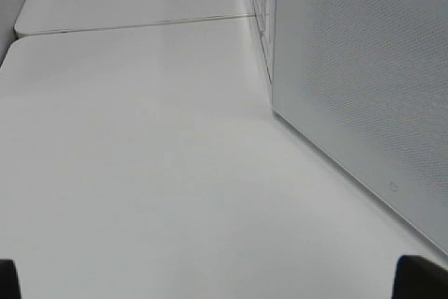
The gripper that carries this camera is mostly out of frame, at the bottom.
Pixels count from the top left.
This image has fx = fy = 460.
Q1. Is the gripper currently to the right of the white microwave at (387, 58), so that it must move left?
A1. no

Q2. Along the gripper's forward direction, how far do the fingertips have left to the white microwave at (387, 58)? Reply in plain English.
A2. In the gripper's forward direction, the gap from the tips to the white microwave at (387, 58) measures 257mm.

